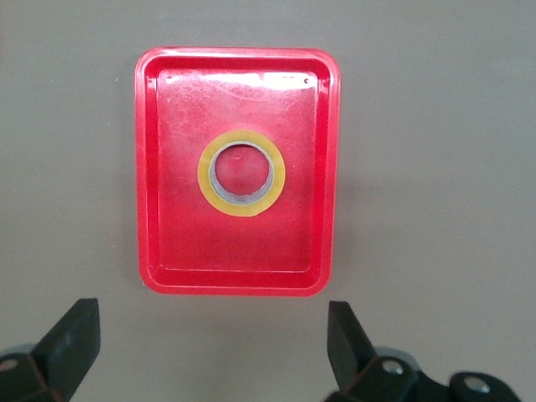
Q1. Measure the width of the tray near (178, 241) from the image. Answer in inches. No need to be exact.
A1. The breadth of the tray near (178, 241) is about 10 in.

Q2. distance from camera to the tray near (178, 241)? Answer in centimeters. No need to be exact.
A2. The z-distance from the camera to the tray near (178, 241) is 56 cm.

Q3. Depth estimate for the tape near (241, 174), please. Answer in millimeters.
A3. Looking through the camera, the tape near (241, 174) is about 547 mm away.

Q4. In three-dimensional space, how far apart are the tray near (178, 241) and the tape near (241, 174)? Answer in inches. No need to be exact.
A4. Straight-line distance, the tray near (178, 241) to the tape near (241, 174): 5 in.

